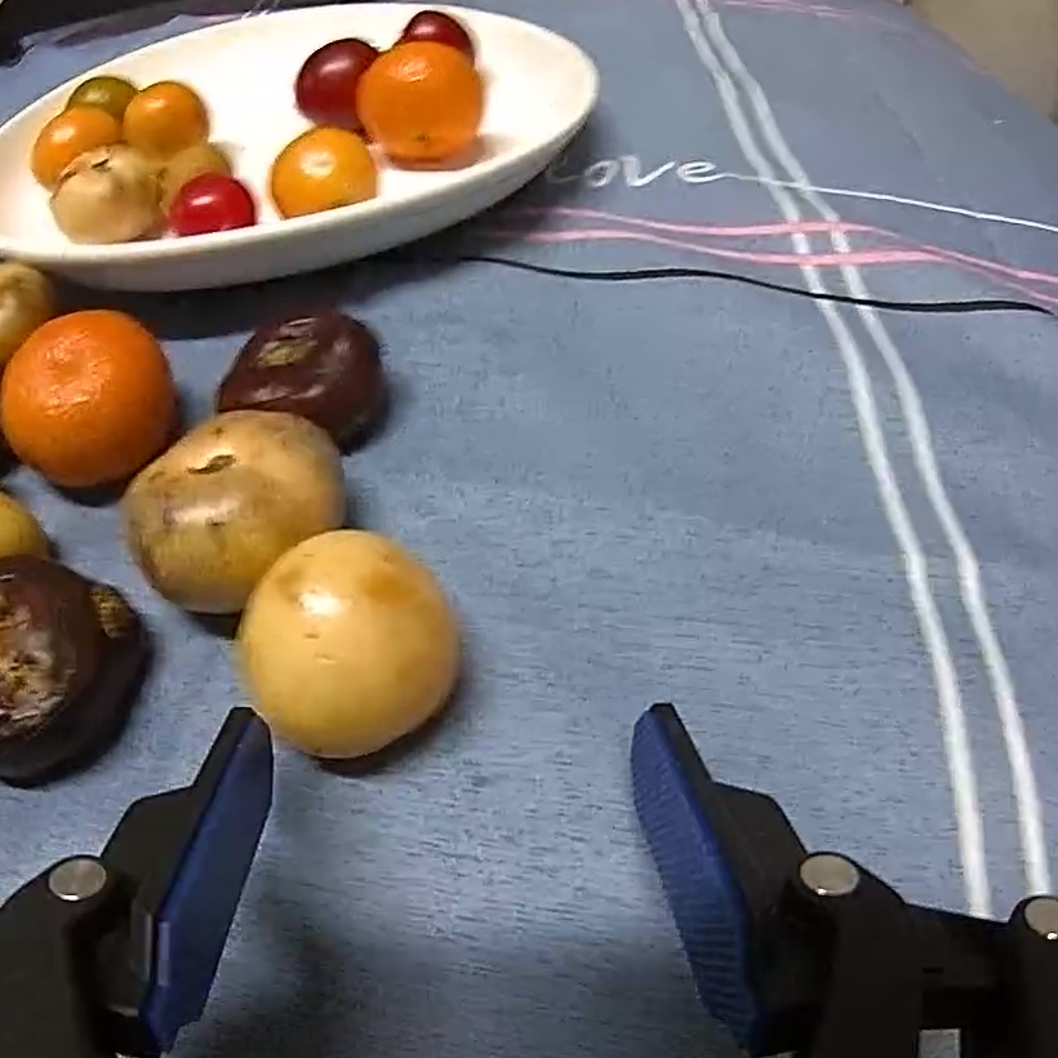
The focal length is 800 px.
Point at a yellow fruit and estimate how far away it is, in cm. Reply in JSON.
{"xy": [350, 643], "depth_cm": 11.7}
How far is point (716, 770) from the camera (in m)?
0.127
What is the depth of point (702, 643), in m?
0.144
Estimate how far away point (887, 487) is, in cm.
16.5
